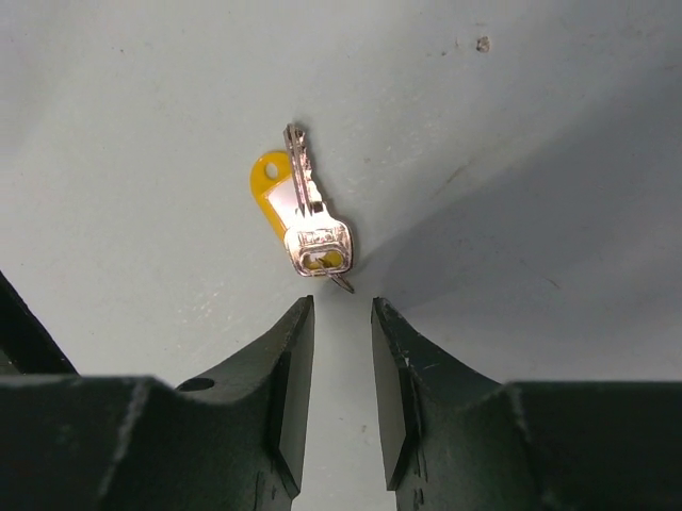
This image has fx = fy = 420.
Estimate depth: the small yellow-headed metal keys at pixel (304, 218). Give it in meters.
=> That's 0.146 m.
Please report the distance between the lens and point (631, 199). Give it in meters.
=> 0.113 m from the camera.
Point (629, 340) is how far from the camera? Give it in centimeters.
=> Around 12.4 cm.
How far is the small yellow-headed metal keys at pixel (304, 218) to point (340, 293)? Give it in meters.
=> Somewhere around 0.030 m.
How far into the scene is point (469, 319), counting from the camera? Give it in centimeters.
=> Maybe 13.9 cm.
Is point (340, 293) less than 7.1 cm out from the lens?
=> no
